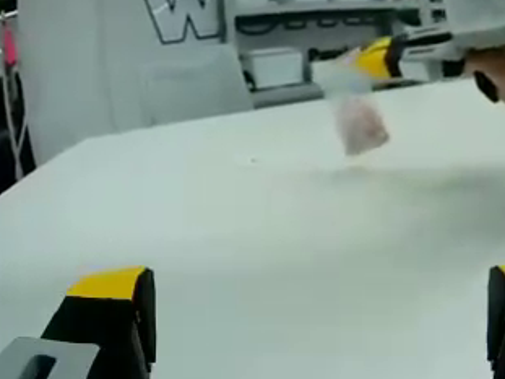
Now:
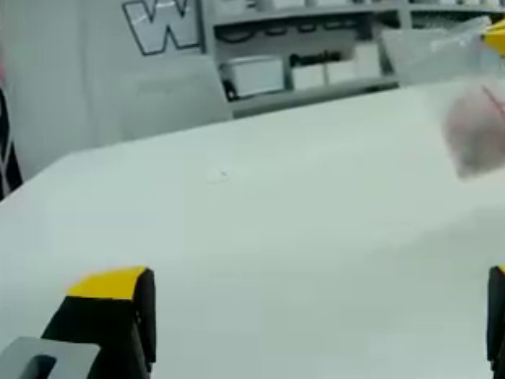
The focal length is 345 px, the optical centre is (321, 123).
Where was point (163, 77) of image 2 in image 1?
[184, 65]
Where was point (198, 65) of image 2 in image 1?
[218, 56]
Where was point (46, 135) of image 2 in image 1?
[62, 120]
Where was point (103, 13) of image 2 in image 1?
[123, 1]
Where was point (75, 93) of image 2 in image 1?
[92, 79]
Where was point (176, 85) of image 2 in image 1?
[197, 73]
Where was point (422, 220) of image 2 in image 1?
[459, 208]
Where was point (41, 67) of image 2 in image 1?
[59, 52]
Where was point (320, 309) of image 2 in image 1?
[368, 291]
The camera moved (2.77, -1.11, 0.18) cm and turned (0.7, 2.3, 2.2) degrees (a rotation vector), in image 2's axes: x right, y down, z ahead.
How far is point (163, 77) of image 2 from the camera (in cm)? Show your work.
Same point in image 1: (184, 65)
Lens distortion: too large to triangulate
Depth ≈ 134.3 cm
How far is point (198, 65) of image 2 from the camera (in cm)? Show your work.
Same point in image 1: (218, 56)
Lens distortion: too large to triangulate
Depth ≈ 142.1 cm
